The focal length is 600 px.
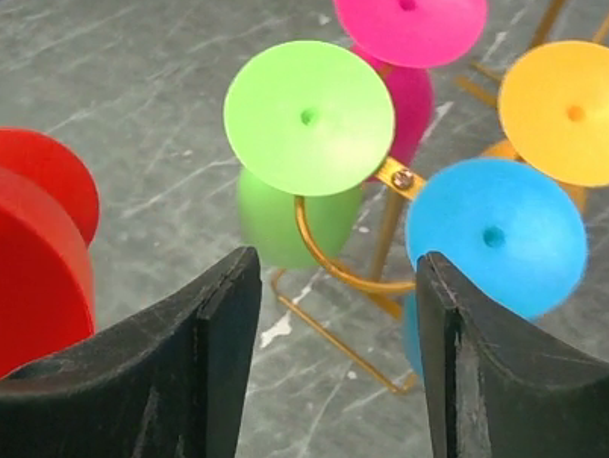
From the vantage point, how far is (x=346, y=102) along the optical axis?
0.268 m

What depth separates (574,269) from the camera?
0.237 m

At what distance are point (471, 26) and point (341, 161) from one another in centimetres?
9.6

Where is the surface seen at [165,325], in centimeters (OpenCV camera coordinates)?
(-2.1, 1.4, 9.3)

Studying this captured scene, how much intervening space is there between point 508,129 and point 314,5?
0.487 metres

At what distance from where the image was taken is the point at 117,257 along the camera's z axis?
24.22 inches

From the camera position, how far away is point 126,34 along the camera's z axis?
0.695 meters

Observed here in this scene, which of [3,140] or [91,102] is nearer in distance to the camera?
[3,140]

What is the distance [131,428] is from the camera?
0.072m

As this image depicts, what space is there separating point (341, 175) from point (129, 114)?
0.465 m

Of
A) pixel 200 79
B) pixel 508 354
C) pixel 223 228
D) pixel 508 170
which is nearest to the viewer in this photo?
pixel 508 354

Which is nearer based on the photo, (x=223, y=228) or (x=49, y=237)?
(x=49, y=237)

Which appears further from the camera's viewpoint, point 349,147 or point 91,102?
point 91,102

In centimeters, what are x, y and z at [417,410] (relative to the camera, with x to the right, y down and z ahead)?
(10.4, 16.5, 54.8)

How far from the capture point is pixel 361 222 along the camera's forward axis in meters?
0.605

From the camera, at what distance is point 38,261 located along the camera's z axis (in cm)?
14.9

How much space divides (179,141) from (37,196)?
505 millimetres

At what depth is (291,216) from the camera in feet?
1.121

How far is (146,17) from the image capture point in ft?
2.295

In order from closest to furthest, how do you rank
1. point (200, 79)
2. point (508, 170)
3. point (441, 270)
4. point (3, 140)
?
point (441, 270), point (508, 170), point (3, 140), point (200, 79)

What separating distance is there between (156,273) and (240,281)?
1.637 ft

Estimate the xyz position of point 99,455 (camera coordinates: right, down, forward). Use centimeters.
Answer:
(-2.1, 2.3, 6.5)
